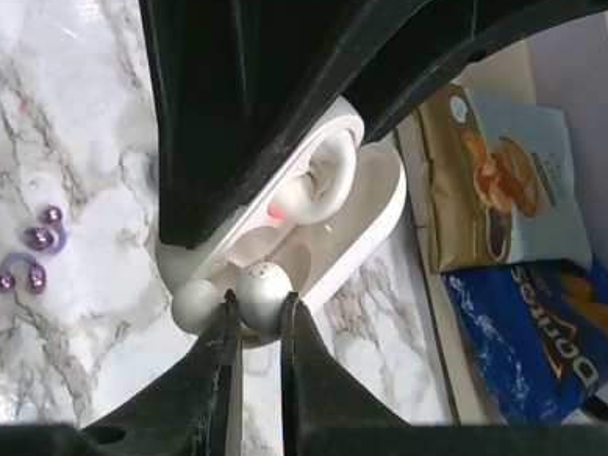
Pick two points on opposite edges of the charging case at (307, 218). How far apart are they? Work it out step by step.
True span ≈ 5.6 cm
Edge pixels: (215, 287), (398, 153)
Span in pixels = √((398 - 215)² + (287 - 153)²) = 227 px
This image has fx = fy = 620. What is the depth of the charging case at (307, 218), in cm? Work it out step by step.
Distance = focal length · true span / span in pixels = 620 · 5.6 / 227 = 15.3 cm
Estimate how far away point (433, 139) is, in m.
0.56
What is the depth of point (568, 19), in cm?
15.2
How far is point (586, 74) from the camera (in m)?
0.72
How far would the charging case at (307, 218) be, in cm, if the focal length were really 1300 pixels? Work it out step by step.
Distance = focal length · true span / span in pixels = 1300 · 5.6 / 227 = 32.1 cm
